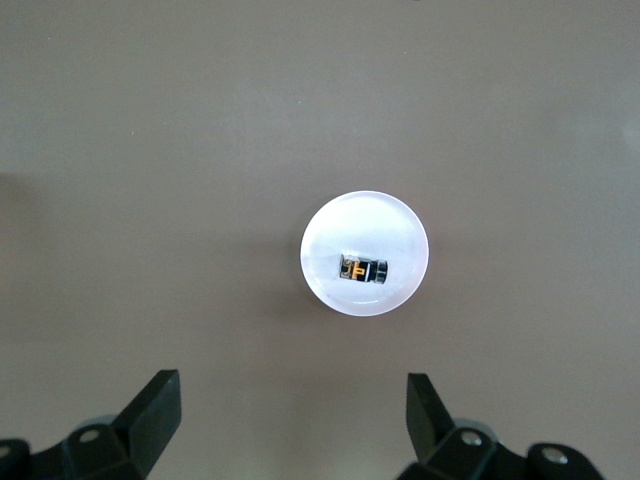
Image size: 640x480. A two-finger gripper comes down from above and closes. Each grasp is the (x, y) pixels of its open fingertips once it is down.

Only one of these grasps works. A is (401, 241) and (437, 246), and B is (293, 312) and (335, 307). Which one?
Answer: A

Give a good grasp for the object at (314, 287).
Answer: [[304, 288], [325, 276]]

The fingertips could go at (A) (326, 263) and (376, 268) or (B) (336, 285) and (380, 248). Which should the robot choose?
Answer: B

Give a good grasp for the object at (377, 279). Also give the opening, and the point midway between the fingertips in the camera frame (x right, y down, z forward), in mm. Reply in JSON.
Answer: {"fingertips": [[360, 283], [365, 251]], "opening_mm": 50, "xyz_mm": [59, 38, 574]}

